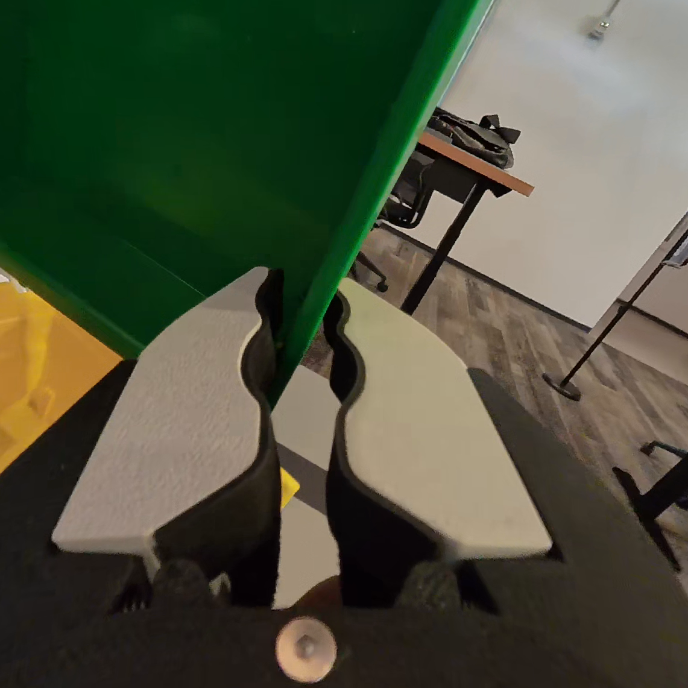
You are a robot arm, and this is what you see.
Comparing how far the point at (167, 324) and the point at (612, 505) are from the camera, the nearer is the point at (612, 505).
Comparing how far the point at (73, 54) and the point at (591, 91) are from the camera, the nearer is the point at (73, 54).
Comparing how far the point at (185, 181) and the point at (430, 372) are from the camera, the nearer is the point at (430, 372).
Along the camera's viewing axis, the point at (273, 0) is 14.8 cm out.
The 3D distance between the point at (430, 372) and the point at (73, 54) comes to 20.1 cm.
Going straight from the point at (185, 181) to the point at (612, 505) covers 17.6 cm.
